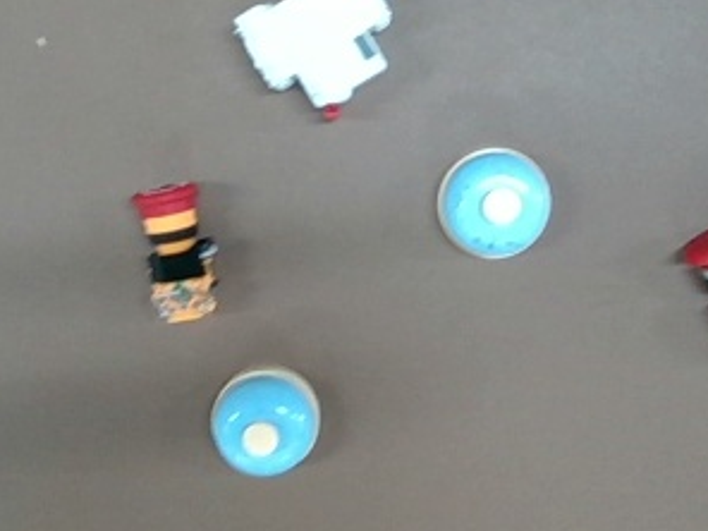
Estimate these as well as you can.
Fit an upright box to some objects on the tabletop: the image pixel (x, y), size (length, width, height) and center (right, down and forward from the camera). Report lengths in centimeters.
blue round cap: [493, 202], [6.0, 5.7, 3.2], [8.0, -3.6, 53.0] cm
blue round cap: [264, 422], [6.0, 5.7, 3.8], [-5.1, 9.0, 54.9] cm
small toy figure: [180, 264], [7.8, 3.8, 3.3], [-10.0, -0.8, 53.8] cm

